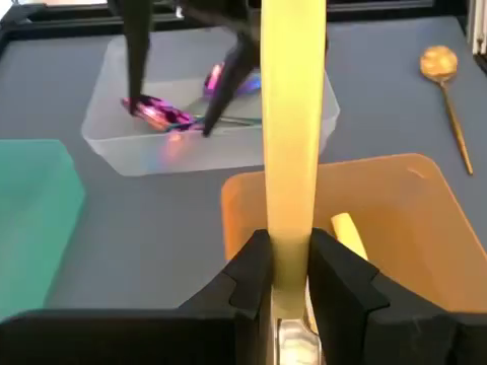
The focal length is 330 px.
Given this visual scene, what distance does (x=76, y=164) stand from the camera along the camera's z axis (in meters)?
0.392

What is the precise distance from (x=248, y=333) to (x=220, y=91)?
23.7 cm

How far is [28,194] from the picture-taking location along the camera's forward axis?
1.195 ft

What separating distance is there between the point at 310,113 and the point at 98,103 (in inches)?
13.30

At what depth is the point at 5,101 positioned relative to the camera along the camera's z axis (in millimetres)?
466

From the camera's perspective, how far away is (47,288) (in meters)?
0.296

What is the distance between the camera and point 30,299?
270 millimetres

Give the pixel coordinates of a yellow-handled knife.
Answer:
(295, 121)

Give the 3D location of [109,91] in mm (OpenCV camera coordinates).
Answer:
(-155, -105, 386)

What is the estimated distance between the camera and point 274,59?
0.069 meters

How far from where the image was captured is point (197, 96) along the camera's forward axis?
17.56 inches

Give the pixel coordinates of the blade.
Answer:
(296, 340)

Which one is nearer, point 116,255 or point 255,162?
point 116,255

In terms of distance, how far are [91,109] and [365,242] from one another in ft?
1.005

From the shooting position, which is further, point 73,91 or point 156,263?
point 73,91

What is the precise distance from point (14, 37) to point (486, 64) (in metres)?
0.737

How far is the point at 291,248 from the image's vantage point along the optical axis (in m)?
0.091

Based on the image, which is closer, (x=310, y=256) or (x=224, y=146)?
(x=310, y=256)

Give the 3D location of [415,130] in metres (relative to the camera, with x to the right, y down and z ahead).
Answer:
(0.211, -0.063, 0.392)
